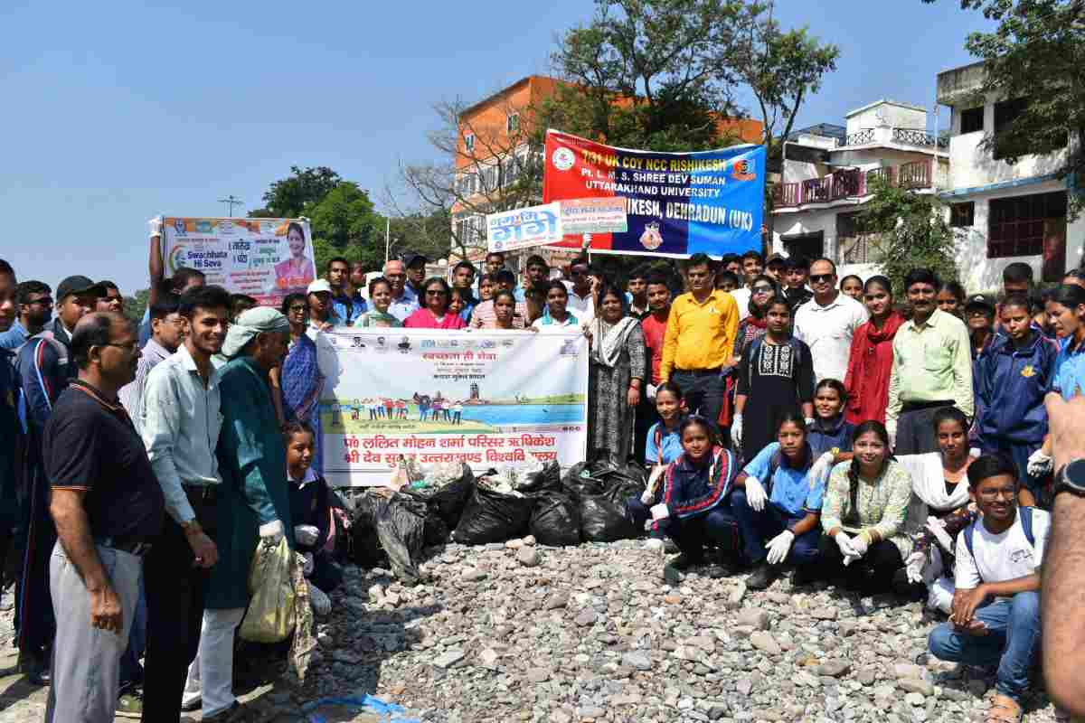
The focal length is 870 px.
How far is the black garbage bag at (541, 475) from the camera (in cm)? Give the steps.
Opposite edges: (516, 484), (560, 475)
Physical size ≈ 36.0 cm
Size in the image = √((560 - 516)² + (484 - 475)²) = 45 px
Depth = focal length · physical size / size in the image = 870 · 36.0 / 45 = 696.0 cm
